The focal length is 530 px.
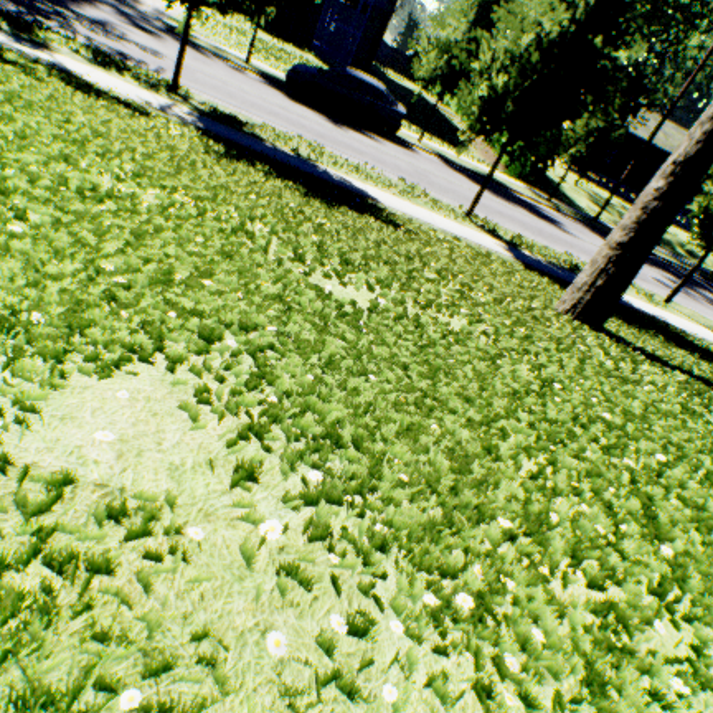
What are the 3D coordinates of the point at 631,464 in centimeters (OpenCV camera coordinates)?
(214, 84, 416)

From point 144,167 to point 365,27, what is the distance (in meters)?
29.9

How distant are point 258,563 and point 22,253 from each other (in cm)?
251

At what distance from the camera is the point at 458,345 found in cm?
512

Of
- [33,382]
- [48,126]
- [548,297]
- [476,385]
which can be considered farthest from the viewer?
[548,297]

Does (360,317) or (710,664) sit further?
(360,317)

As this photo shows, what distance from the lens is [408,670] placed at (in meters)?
1.88

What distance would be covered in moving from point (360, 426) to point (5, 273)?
217cm

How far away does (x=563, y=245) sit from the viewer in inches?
712

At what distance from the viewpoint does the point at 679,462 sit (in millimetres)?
4618

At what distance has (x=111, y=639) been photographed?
5.15 feet

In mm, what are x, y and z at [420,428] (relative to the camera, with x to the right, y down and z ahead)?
(392, 448, 3299)

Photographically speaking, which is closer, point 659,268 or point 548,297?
point 548,297

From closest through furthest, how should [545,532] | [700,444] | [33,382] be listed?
[33,382], [545,532], [700,444]

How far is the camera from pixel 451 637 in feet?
6.84

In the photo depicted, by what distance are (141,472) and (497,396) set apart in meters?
2.90

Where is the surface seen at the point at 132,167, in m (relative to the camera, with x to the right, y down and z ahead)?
(-2.61, -2.20, 6.09)

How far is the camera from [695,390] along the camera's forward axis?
7929mm

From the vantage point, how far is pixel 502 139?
30.2 metres

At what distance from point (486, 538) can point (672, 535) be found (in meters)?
1.54

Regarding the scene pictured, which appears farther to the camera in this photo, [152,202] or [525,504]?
[152,202]

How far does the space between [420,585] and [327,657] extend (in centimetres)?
51

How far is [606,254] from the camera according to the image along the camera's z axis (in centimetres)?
875
